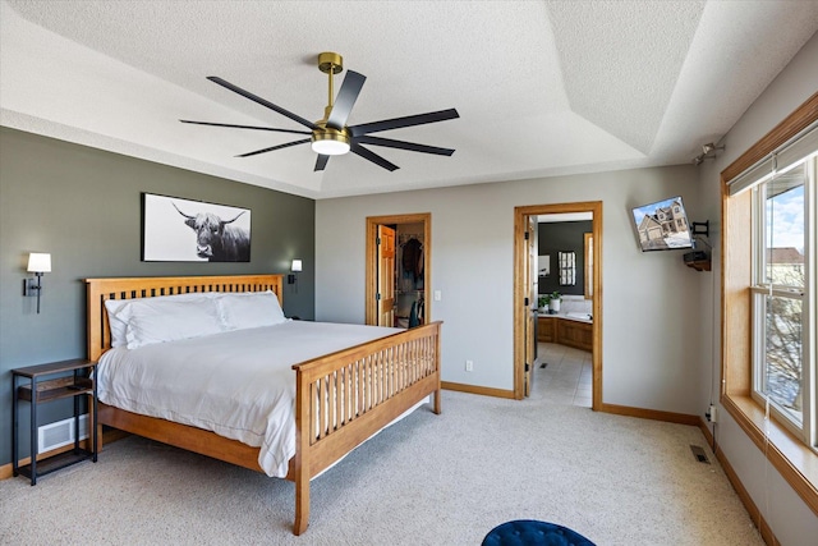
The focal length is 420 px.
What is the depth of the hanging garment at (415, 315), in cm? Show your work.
Opposite edges: (414, 301), (414, 327)
True span: about 41.1 cm
Apparent span = 327 - 301 = 26 px
Depth = focal length * true span / apparent span = 420 * 41.1 / 26 = 663.9 cm
